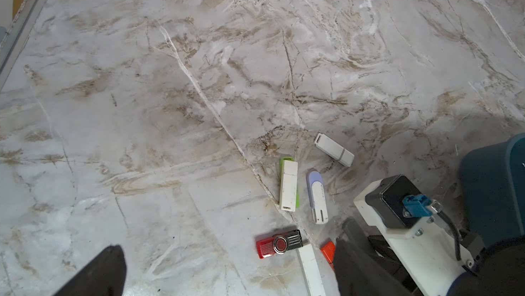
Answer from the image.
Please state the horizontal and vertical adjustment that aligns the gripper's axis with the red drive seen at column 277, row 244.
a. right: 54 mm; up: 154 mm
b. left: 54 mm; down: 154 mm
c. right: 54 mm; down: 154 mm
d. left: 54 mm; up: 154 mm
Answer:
c
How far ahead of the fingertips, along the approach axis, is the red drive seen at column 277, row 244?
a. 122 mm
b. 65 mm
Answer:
a
